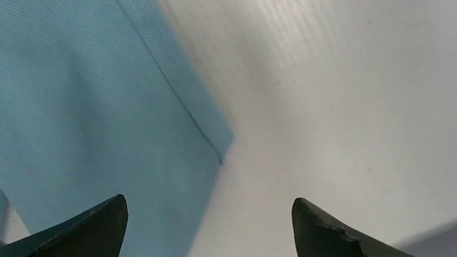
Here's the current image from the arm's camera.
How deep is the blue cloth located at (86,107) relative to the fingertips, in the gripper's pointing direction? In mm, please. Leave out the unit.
66

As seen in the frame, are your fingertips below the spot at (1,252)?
no

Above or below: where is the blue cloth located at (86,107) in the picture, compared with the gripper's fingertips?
above

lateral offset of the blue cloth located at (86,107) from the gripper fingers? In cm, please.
7.5 left

